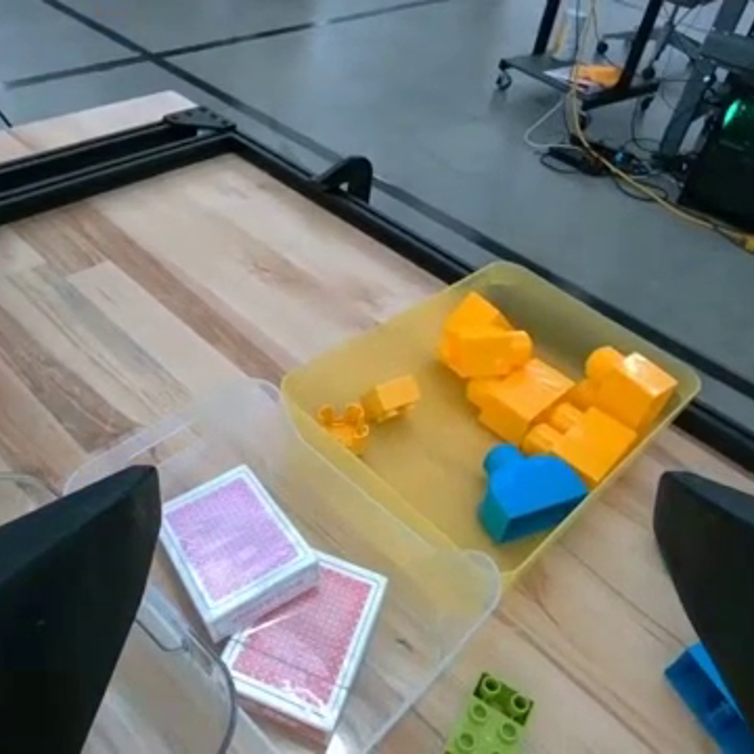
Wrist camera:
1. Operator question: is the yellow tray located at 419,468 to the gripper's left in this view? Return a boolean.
False
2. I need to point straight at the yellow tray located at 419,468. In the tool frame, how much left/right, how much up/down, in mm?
39 mm right / 173 mm down
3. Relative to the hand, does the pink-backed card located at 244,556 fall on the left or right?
Left
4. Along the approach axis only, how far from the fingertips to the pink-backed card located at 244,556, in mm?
About 220 mm
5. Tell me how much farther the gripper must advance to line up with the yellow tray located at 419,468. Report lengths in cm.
About 33.5 cm
